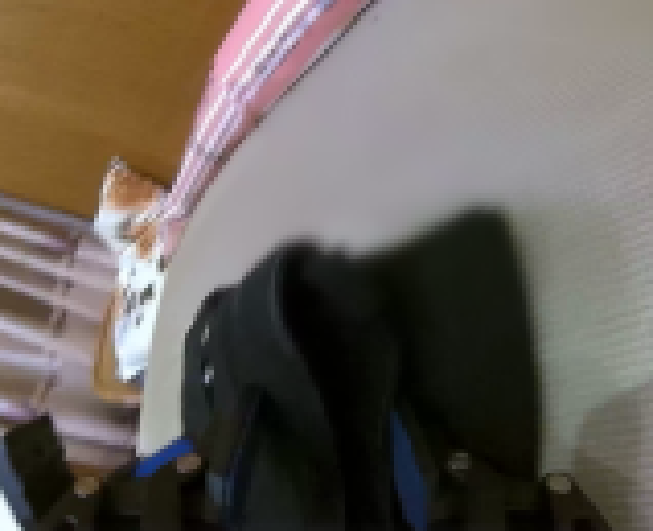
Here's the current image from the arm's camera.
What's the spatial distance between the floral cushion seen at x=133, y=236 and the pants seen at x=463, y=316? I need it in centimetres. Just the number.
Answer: 105
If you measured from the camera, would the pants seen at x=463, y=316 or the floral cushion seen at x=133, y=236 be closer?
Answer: pants
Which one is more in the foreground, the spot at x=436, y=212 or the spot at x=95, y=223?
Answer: spot at x=436, y=212
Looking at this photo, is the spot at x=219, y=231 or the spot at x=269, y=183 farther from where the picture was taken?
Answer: spot at x=219, y=231
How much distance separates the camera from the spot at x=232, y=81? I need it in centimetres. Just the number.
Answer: 38
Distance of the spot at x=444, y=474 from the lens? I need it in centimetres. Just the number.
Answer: 7
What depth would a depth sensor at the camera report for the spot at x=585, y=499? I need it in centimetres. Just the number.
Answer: 5
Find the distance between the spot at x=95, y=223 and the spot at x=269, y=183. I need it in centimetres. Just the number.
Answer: 101
